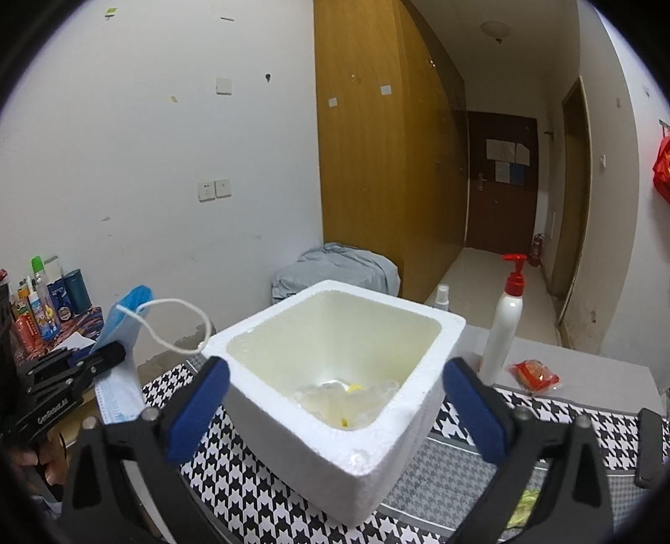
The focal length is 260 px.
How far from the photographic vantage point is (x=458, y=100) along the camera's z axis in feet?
7.27

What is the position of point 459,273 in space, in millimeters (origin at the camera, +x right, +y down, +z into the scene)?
(1375, -120, 2622)

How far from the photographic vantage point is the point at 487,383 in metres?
0.32

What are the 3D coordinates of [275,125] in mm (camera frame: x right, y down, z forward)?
(-329, -878, 1190)

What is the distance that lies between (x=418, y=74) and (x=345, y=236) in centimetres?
124.0

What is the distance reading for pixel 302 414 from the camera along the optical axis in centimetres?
13.4

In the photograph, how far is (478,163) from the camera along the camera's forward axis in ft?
9.57

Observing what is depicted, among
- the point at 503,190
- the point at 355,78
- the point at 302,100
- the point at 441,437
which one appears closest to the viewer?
the point at 441,437

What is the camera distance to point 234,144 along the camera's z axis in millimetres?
1038

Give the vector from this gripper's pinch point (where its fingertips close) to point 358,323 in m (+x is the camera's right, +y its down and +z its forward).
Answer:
(0.025, 0.006, 0.154)

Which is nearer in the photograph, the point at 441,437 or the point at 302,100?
the point at 441,437

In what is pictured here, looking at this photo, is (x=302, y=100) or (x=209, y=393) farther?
(x=302, y=100)

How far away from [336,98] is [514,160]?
2815 millimetres

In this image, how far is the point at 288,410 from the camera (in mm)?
137

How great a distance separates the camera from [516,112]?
7.318 feet

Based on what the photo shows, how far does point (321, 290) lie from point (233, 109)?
118.8 centimetres

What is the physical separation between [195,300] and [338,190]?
105.8 cm

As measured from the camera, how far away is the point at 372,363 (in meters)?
0.29

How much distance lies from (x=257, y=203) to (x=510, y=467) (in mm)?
1372

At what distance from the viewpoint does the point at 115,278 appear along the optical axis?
741mm

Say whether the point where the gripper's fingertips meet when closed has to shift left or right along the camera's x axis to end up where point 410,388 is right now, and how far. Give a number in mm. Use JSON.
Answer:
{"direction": "right", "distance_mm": 46}

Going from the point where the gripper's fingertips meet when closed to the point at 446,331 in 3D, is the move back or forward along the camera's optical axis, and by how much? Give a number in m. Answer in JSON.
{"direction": "forward", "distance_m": 0.074}

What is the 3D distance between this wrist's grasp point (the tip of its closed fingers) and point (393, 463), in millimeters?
87

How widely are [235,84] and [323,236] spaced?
1.15 metres

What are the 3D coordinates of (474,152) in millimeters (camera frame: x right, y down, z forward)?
(1963, -1871, 2880)

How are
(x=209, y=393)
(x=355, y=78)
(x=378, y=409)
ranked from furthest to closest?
1. (x=355, y=78)
2. (x=378, y=409)
3. (x=209, y=393)
